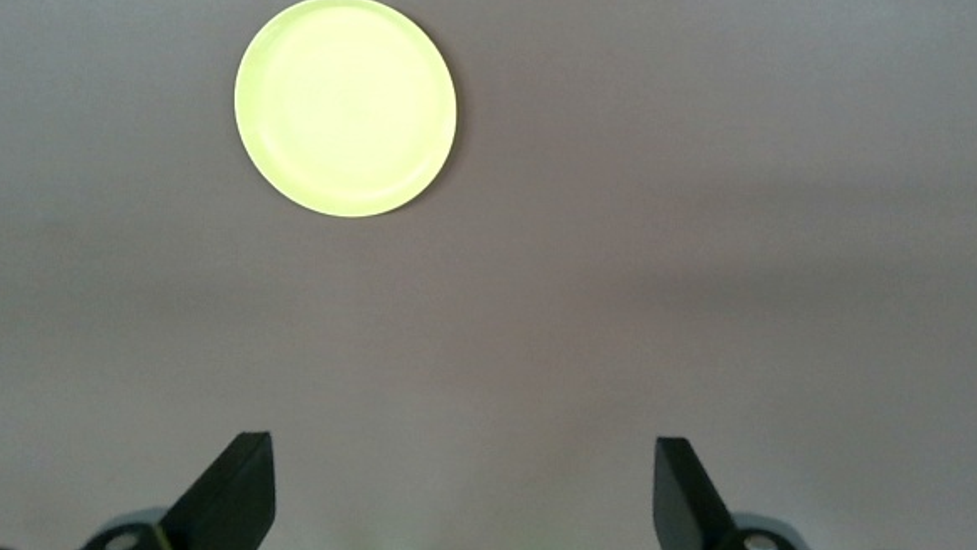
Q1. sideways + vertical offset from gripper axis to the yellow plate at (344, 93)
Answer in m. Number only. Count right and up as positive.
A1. (-0.130, 0.120)

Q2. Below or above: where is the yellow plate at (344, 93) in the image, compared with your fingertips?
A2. above

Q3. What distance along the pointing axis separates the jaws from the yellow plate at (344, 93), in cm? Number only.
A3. 40.9

